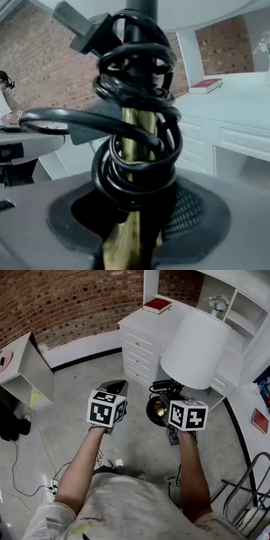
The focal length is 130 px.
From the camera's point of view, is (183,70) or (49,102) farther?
(49,102)

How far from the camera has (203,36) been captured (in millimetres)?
923

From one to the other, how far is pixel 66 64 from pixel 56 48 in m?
0.231

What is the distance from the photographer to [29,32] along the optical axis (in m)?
1.102

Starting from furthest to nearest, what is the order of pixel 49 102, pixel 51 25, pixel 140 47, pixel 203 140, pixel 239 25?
1. pixel 49 102
2. pixel 51 25
3. pixel 239 25
4. pixel 203 140
5. pixel 140 47

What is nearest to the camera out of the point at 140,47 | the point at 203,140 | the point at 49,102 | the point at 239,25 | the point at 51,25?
the point at 140,47

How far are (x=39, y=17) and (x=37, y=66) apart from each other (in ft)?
2.015

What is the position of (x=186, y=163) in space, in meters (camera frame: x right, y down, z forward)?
(0.366, 0.211, 0.933)

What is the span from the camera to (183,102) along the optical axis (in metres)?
0.848

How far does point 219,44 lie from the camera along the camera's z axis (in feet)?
3.060

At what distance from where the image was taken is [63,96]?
4.793ft

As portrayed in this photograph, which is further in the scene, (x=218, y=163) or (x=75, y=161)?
(x=75, y=161)

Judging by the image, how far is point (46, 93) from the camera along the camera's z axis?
1.476m

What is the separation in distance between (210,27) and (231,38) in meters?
0.257

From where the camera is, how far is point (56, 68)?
1.299m

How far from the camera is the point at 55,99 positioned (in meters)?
1.497

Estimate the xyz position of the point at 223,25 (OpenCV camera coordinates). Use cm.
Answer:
(85.9, -100.6, 82.9)

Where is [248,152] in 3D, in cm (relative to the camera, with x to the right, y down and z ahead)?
(47.4, 9.9, 46.3)

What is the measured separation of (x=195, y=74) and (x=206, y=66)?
272 mm

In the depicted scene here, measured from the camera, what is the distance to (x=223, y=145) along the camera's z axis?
0.570 metres

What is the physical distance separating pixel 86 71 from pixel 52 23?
72.8 cm

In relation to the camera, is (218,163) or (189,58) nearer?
(218,163)

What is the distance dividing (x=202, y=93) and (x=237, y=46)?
0.764 metres
